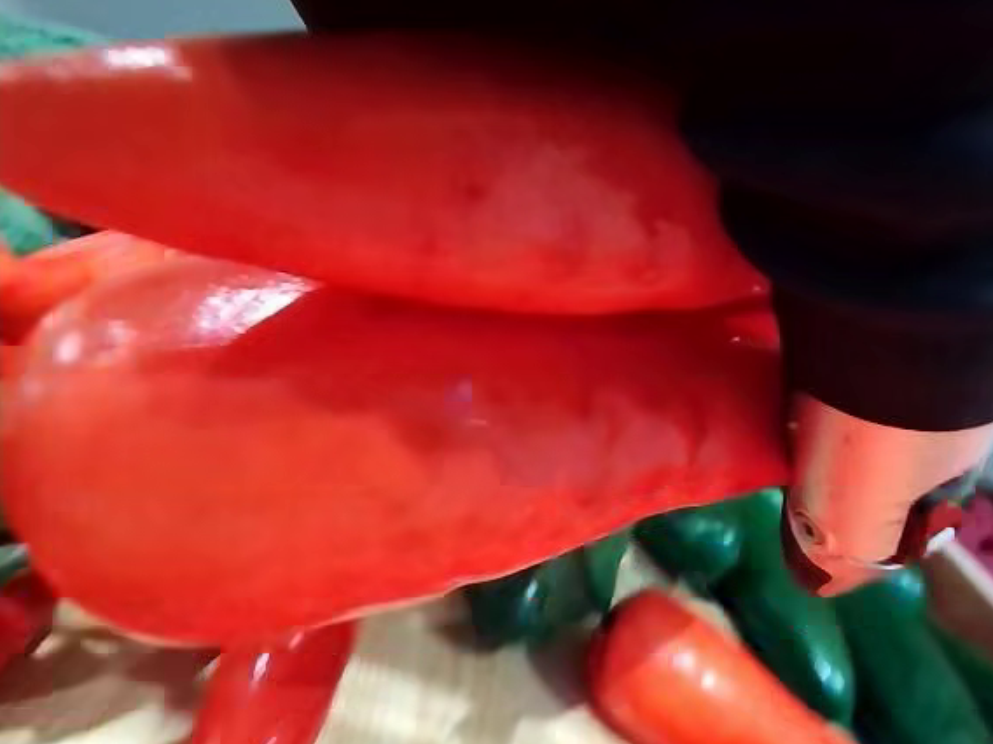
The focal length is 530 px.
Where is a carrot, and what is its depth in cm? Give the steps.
Position in the image: (422, 166)
Endpoints: (365, 291), (397, 36)
Apparent size = sqrt((397 - 365)**2 + (291 - 36)**2) = 257 px
Physical size ~ 3.2 cm
Distance = focal length * physical size / apparent size = 530 * 3.2 / 257 = 6.6 cm
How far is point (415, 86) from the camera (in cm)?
6.3
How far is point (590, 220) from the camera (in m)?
0.069
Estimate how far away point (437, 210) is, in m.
0.064
